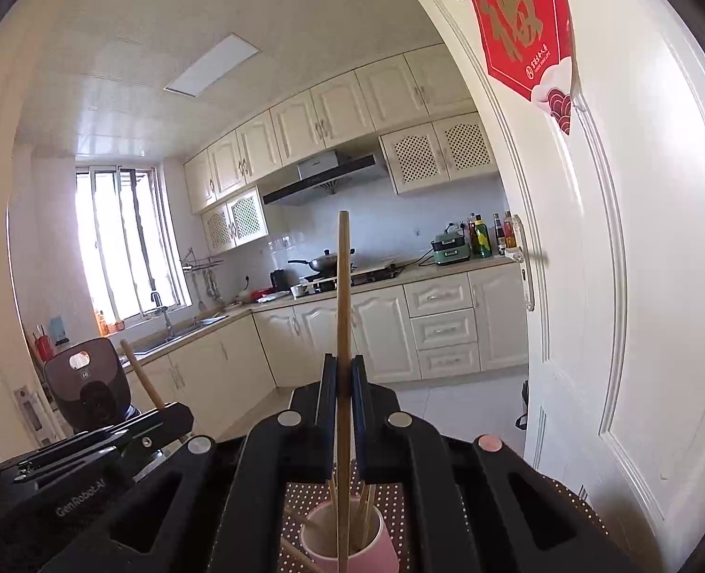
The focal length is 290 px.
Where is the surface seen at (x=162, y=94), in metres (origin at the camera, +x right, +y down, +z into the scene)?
(-1.156, -1.195, 1.212)

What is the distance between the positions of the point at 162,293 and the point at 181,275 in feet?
0.74

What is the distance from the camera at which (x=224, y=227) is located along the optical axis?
234.8 cm

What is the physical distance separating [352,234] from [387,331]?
855 millimetres

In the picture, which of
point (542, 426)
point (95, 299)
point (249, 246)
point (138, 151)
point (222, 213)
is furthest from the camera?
point (249, 246)

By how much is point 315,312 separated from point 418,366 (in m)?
0.76

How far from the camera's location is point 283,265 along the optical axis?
8.203 feet

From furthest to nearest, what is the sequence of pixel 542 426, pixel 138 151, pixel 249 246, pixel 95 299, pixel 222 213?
pixel 249 246, pixel 222 213, pixel 138 151, pixel 95 299, pixel 542 426

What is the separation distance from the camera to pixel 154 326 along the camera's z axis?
69.51 inches

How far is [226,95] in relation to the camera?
1.53 metres

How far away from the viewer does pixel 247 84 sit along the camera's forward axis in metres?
1.50

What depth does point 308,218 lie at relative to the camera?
92.38 inches

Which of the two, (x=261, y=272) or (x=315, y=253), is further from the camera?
(x=261, y=272)

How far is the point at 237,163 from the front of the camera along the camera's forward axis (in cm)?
203.9

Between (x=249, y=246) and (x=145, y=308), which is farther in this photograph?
(x=249, y=246)

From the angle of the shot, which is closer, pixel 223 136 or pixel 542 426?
pixel 542 426

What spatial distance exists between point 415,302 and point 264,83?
69.32 inches

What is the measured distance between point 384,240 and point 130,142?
2.15 m

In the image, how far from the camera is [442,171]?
169.4cm

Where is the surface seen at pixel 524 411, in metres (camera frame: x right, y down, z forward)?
(0.859, 0.617, 1.164)

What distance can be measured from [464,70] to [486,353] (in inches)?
59.57

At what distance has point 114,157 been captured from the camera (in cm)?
156.2

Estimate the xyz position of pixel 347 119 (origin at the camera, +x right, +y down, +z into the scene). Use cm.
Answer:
(-2.4, -110.4, 170.2)
